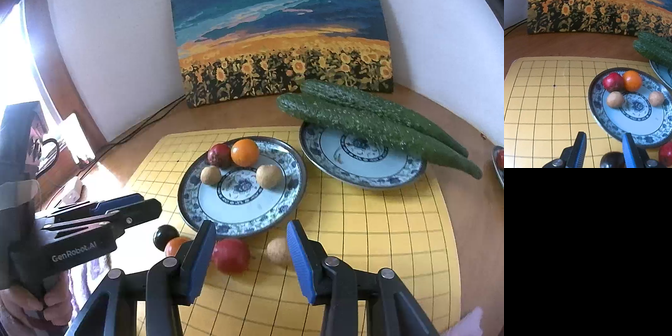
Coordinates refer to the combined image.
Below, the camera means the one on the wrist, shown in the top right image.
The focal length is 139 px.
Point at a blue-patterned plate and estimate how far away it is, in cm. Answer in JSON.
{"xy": [657, 120], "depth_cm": 18.7}
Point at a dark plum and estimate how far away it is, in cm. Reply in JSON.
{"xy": [612, 164], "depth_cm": 12.2}
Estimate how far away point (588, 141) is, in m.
0.152
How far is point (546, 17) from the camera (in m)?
0.269
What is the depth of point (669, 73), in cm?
27.2
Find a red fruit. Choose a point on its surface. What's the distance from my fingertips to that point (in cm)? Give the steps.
Where the fingertips would meet: pixel (604, 135), depth ≈ 13.1 cm
Red fruit: pixel (613, 82), depth ≈ 18.4 cm
Ahead = object depth - fingertip depth = 18.4 - 13.1 = 5.3 cm
Right of the fingertips ≈ 1.2 cm
Down from the fingertips ≈ -5.8 cm
Distance = √(ahead² + right² + down²) = √(5.3² + 1.2² + (-5.8)²) = 7.9 cm
